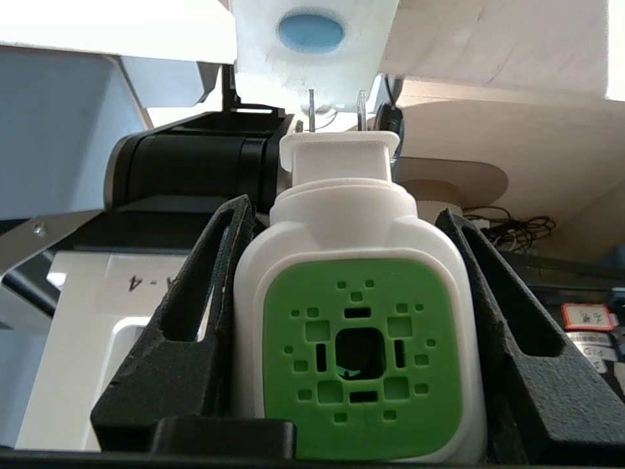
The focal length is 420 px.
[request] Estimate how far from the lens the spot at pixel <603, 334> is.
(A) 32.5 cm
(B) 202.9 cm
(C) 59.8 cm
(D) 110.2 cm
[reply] A
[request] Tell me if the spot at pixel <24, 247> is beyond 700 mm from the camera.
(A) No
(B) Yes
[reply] A
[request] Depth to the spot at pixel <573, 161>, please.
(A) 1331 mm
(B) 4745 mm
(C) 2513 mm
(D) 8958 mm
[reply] A
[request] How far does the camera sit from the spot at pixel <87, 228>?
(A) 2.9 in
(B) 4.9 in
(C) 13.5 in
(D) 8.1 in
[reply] C
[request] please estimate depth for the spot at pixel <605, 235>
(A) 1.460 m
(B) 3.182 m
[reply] A
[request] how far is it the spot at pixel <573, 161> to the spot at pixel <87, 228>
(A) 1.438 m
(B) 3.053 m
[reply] A
